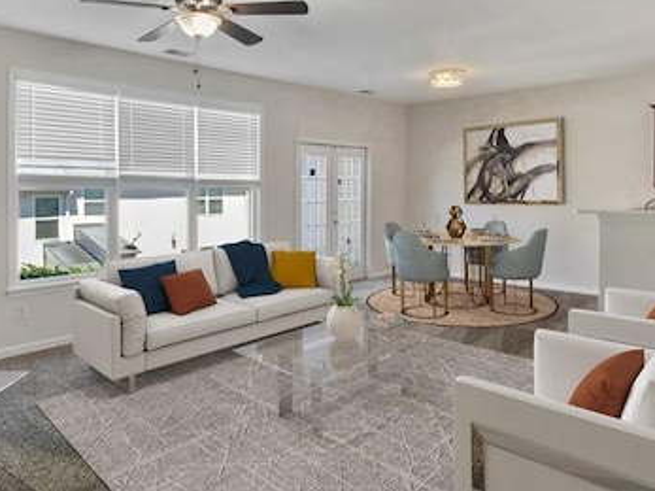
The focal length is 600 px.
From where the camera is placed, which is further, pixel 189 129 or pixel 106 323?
pixel 189 129

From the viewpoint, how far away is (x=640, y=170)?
24.7 ft

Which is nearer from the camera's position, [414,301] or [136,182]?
[136,182]

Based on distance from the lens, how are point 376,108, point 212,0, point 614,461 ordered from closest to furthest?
point 614,461
point 212,0
point 376,108

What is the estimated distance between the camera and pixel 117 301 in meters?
4.05

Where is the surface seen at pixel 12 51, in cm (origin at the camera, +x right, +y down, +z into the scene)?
(-265, -159, 510)

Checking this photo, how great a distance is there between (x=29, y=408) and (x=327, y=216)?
5.56 m

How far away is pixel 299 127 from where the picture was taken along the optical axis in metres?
8.01

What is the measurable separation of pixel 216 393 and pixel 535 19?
12.8 ft

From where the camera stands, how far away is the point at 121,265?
469 centimetres

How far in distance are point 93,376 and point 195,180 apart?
9.35 feet

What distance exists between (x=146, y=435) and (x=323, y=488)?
1.18m

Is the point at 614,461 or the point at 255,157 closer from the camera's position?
the point at 614,461

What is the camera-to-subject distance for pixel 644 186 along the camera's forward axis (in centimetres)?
748

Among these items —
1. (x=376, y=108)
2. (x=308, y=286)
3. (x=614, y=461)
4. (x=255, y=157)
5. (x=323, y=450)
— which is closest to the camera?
(x=614, y=461)

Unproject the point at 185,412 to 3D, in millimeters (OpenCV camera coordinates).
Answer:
(-899, 1061, 3622)

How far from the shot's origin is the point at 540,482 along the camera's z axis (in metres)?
1.74

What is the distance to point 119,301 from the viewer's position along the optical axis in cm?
405

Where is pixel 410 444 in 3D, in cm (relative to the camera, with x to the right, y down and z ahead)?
(45, 109, 316)

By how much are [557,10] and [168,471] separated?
442cm

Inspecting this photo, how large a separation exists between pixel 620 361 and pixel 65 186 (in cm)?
496

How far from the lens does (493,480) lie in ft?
6.03

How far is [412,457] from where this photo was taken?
2995 millimetres
